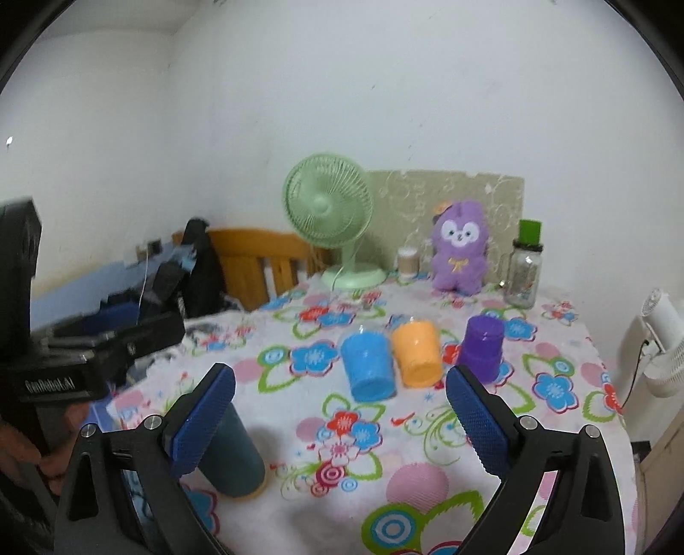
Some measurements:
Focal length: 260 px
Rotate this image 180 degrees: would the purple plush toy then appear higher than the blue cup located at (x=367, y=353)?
no
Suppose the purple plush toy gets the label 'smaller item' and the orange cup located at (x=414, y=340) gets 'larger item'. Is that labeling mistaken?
yes
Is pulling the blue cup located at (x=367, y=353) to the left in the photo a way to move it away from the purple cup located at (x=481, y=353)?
yes
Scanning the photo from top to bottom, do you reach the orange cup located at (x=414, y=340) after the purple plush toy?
yes
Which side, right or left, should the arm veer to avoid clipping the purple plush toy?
left
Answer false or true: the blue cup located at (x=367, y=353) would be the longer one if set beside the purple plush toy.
false
